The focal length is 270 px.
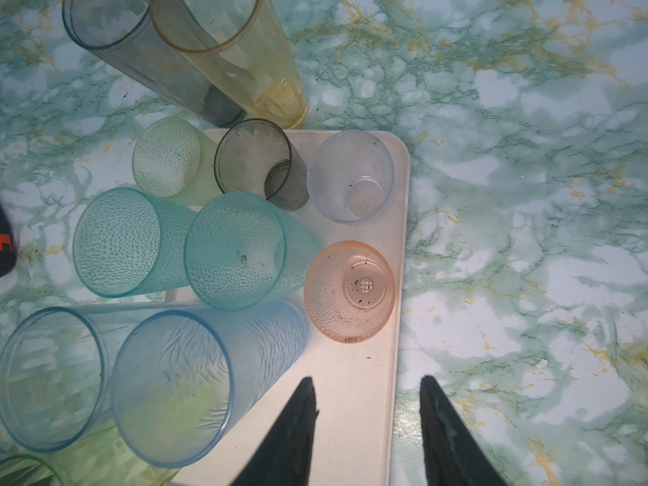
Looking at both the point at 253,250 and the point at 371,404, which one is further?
the point at 371,404

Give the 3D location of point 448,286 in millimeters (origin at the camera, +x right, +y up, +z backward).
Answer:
(128, -41, -262)

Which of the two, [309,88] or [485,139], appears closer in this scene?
[485,139]

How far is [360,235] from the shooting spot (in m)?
0.291

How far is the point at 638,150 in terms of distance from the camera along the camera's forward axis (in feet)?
0.708

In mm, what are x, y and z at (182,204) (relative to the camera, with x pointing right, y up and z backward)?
(-126, 34, -274)

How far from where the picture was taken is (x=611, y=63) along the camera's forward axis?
228mm

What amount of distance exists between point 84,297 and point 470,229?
0.476 meters

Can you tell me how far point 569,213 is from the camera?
0.759 ft

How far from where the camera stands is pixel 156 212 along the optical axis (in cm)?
22.6

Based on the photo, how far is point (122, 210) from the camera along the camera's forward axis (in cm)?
23.6

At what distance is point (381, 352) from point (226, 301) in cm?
15.9

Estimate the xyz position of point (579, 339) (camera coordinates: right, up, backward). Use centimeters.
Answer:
(23.8, -8.5, -22.2)

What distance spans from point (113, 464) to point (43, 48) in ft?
1.779

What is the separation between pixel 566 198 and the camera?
233mm

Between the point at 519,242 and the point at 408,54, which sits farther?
the point at 408,54

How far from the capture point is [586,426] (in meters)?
0.215

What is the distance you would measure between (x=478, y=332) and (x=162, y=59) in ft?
1.183

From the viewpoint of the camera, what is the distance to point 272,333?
0.225m

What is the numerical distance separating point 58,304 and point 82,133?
0.705 ft

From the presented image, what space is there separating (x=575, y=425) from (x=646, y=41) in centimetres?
36.1
